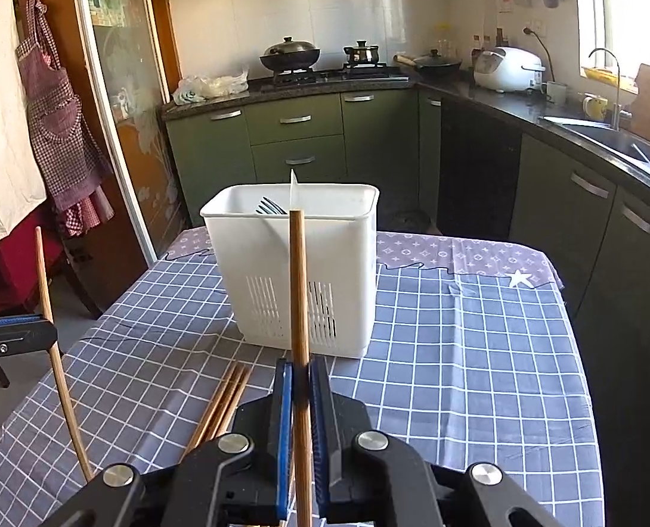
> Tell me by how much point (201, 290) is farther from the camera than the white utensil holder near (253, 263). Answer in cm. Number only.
16.2
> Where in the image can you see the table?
(476, 343)
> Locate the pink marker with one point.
No pink marker in view
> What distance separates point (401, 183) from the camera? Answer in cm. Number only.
197.6
